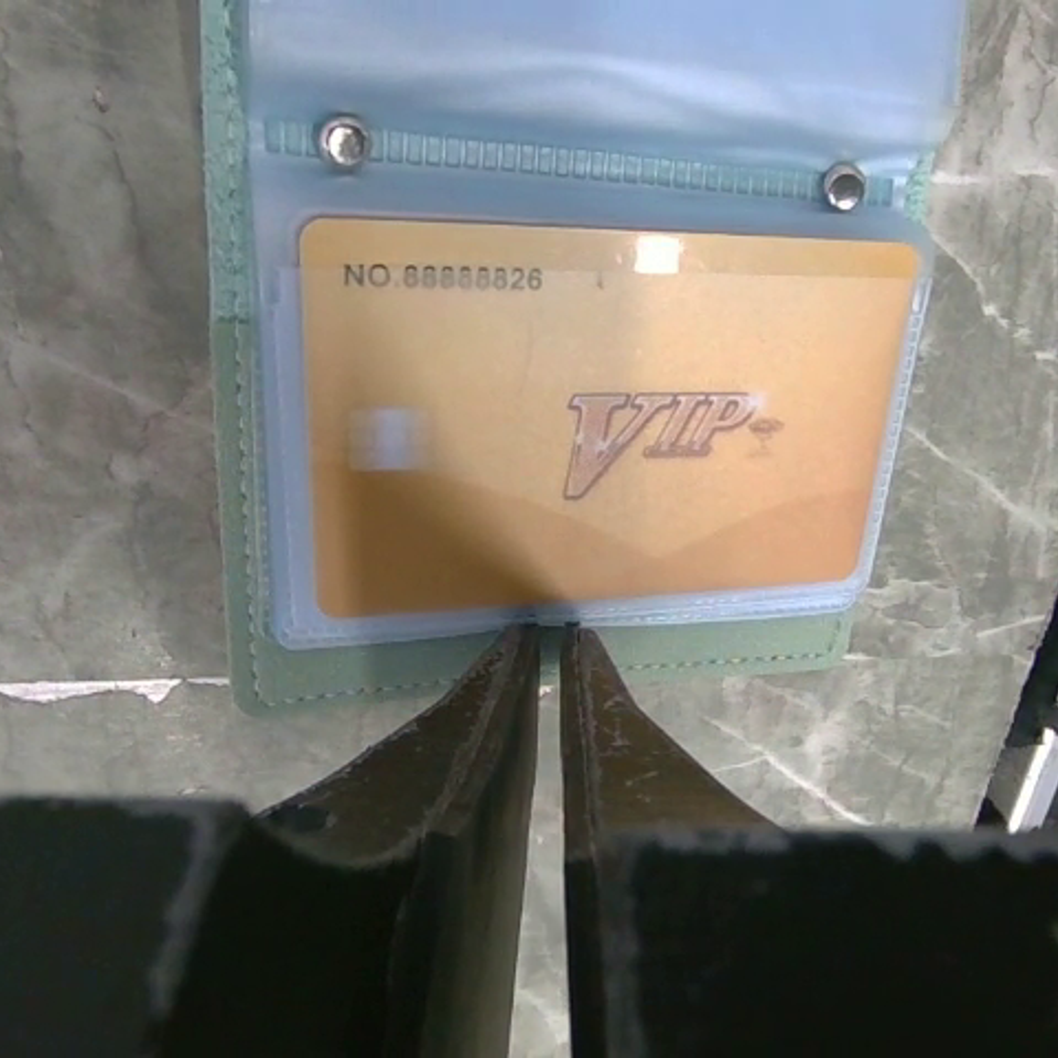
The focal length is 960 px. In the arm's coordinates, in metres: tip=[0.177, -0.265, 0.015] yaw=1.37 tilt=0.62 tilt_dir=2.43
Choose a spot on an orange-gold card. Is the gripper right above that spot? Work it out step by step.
Orange-gold card: pixel (600, 397)
Where the gripper would land: (536, 627)
Error right in the picture ≈ 0.006 m
Error up in the picture ≈ 0.041 m
Picture right, in the arm's axes = (cos(yaw), sin(yaw)) = (cos(1.37), sin(1.37)) = (0.199, 0.980)
Picture up, in the arm's axes = (-sin(yaw), cos(yaw)) = (-0.980, 0.199)
Move = error right × picture right + error up × picture up = 0.006 × (0.199, 0.980) + 0.041 × (-0.980, 0.199) = (-0.039, 0.014) m
Target = tip + move = (0.177, -0.265) + (-0.039, 0.014) = (0.138, -0.251) m
Length of the move = √((-0.039)² + 0.014²) = 0.041 m
Lined up (within 0.02 m)? 0.041 ≥ 0.02, so no
